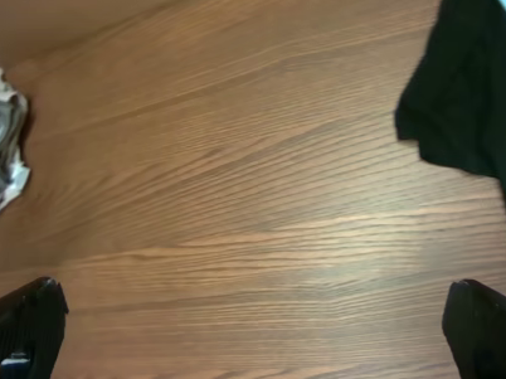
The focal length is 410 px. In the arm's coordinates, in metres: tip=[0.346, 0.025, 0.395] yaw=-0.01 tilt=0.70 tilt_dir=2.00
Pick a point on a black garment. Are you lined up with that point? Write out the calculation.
Black garment: pixel (463, 106)
Spot straight below the gripper: (375, 247)
Gap right in the picture ≈ 0.103 m
Gap up in the picture ≈ 0.153 m
Picture right, in the arm's axes = (cos(yaw), sin(yaw)) = (cos(-0.01), sin(-0.01)) = (1.000, -0.010)
Picture up, in the arm's axes = (-sin(yaw), cos(yaw)) = (0.010, 1.000)
Move = gap right · picture right + gap up · picture up = 0.103 · (1.000, -0.010) + 0.153 · (0.010, 1.000) = (0.105, 0.152) m
New position = tip + move = (0.346, 0.025) + (0.105, 0.152) = (0.451, 0.177) m
Distance to move = √(0.105² + 0.152²) = 0.185 m
Lined up (within 0.02 m)? 0.185 ≥ 0.02, so no
